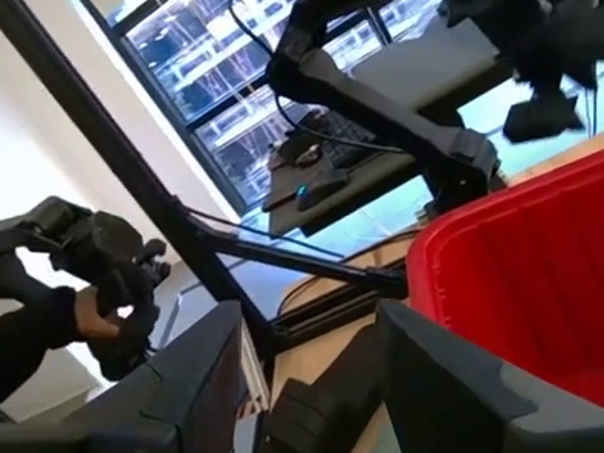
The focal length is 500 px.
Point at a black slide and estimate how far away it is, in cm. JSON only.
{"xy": [317, 418], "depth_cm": 54.7}
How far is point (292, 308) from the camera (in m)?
0.846
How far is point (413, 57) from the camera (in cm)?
114.9
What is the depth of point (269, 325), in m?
0.791
